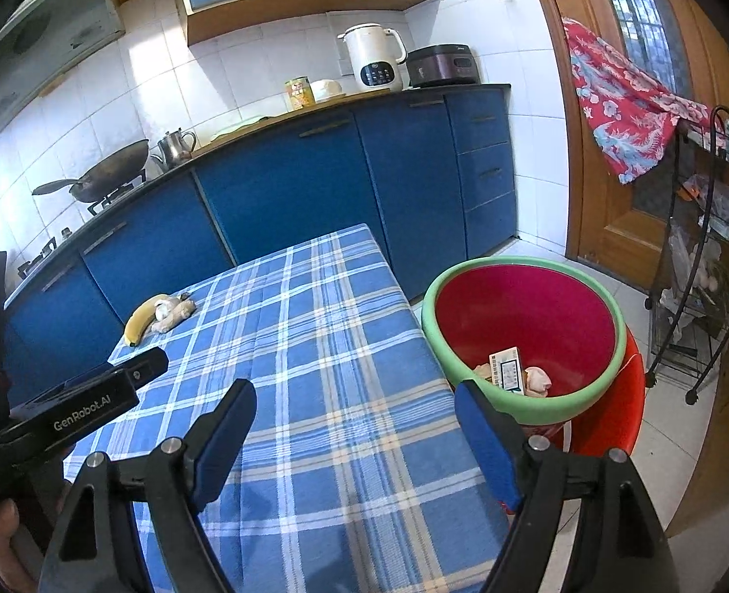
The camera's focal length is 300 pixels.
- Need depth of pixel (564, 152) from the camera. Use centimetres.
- 92.6 cm.
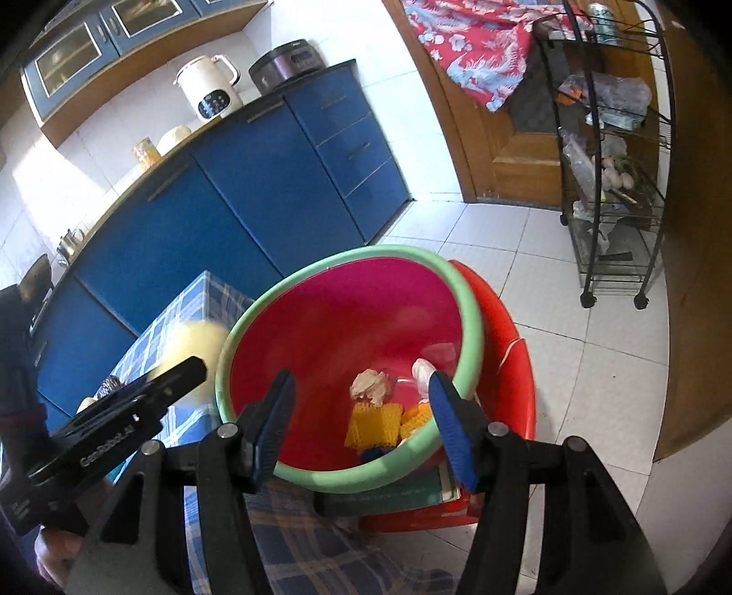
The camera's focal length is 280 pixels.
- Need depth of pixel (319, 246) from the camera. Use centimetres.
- 102.3 cm.
